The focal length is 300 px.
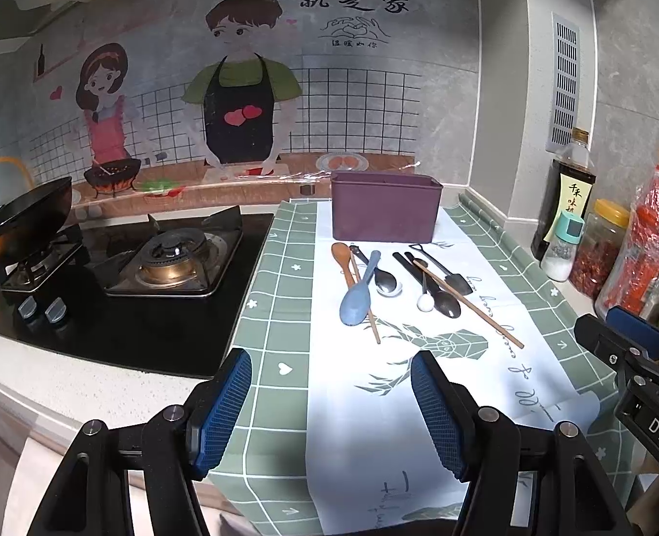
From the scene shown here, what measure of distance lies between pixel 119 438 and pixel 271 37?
68.7cm

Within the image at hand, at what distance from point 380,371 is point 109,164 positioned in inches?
32.07

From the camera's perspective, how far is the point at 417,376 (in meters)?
0.11

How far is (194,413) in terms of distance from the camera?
0.07m

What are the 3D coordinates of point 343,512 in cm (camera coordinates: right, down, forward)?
(1.1, 19.6, 18.0)

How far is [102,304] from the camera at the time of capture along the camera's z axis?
0.35m

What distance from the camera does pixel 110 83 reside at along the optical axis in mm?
490

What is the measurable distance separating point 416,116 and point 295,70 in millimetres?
282

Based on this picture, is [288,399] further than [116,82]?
No

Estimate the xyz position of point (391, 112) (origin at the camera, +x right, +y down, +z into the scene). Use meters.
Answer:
(0.136, -0.342, 0.583)

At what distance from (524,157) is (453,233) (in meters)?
0.21

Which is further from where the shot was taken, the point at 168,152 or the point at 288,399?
the point at 168,152

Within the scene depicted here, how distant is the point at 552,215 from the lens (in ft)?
1.40

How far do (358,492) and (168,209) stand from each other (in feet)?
2.39

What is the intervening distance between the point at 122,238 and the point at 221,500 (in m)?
0.58

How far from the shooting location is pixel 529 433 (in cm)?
6.3

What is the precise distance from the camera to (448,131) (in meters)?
0.60

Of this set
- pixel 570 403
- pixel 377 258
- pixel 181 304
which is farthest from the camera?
pixel 377 258

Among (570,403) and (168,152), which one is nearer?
(570,403)

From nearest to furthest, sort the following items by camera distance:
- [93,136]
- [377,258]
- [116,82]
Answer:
[377,258], [116,82], [93,136]

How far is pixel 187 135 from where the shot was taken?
594mm

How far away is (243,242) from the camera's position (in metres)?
0.51

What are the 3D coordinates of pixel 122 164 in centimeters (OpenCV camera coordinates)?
(-54.4, -27.4, 61.2)
